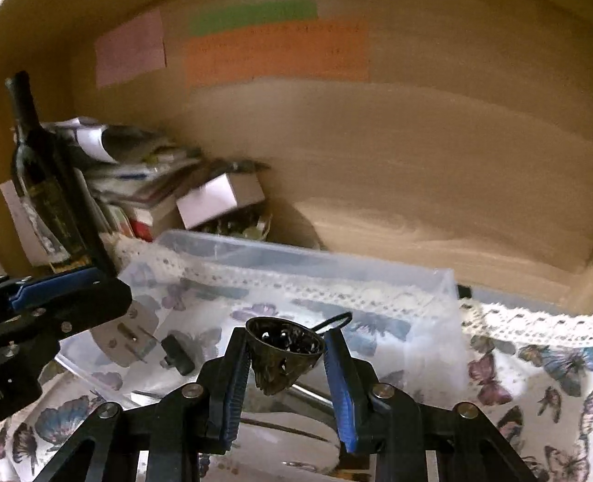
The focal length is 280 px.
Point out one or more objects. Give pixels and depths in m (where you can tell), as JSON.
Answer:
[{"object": "bin", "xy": [339, 267], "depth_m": 0.231}, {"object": "black pen", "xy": [333, 320]}, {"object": "metal bar", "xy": [312, 394]}, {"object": "dark perforated metal cone", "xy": [282, 352], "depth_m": 0.100}]

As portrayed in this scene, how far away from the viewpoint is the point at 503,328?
222 mm

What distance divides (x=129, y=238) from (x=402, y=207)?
1.004 feet

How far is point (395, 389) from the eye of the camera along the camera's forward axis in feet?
0.245

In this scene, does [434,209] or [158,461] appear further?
[434,209]

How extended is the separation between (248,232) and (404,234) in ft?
0.573

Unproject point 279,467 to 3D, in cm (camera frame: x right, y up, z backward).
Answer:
(-0.8, -12.9, -12.5)

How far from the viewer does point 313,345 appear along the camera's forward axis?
0.116 metres

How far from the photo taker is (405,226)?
30.5 centimetres

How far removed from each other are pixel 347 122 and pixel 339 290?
0.555 ft

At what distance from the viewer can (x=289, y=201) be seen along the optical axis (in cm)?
33.7

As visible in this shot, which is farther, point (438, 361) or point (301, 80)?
point (301, 80)

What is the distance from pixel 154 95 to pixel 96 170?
5.03 inches

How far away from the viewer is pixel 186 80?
28.6cm

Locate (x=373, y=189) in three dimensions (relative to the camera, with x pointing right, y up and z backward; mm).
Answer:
(83, 57, -296)

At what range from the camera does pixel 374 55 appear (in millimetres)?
219

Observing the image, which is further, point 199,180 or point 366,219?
point 366,219

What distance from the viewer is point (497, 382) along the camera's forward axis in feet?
0.590
